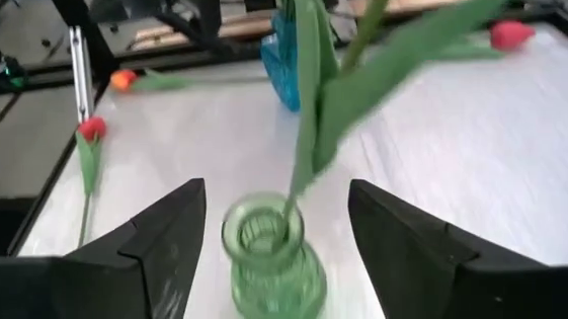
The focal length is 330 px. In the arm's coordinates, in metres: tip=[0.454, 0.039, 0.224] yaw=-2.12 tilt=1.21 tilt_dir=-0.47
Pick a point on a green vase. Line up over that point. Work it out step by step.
Green vase: at (278, 283)
Spot straight below the gripper: below the picture
Gap right in the picture ≈ -0.016 m
Gap up in the picture ≈ 0.030 m
Picture right, in the arm's axes = (cos(yaw), sin(yaw)) = (cos(-2.12), sin(-2.12)) = (-0.522, -0.853)
Picture up, in the arm's axes = (-sin(yaw), cos(yaw)) = (0.853, -0.522)
Move = gap right * picture right + gap up * picture up = -0.016 * (-0.522, -0.853) + 0.030 * (0.853, -0.522) = (0.034, -0.002) m
Target = tip + move = (0.454, 0.039) + (0.034, -0.002) = (0.488, 0.037) m
Distance to move = sqrt(0.034^2 + (-0.002)^2) = 0.034 m
Lined up to begin with (within 0.02 m)? 0.034 >= 0.02, so no
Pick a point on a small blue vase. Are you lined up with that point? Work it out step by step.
Small blue vase: at (278, 47)
Spot straight below the gripper: below the picture
Gap right in the picture ≈ 0.005 m
Gap up in the picture ≈ 0.307 m
Picture right, in the arm's axes = (cos(yaw), sin(yaw)) = (cos(-2.12), sin(-2.12)) = (-0.522, -0.853)
Picture up, in the arm's axes = (-sin(yaw), cos(yaw)) = (0.853, -0.522)
Move = gap right * picture right + gap up * picture up = 0.005 * (-0.522, -0.853) + 0.307 * (0.853, -0.522) = (0.259, -0.165) m
Target = tip + move = (0.454, 0.039) + (0.259, -0.165) = (0.713, -0.126) m
Distance to move = sqrt(0.259^2 + (-0.165)^2) = 0.307 m
Lined up (within 0.02 m)? 0.307 >= 0.02, so no
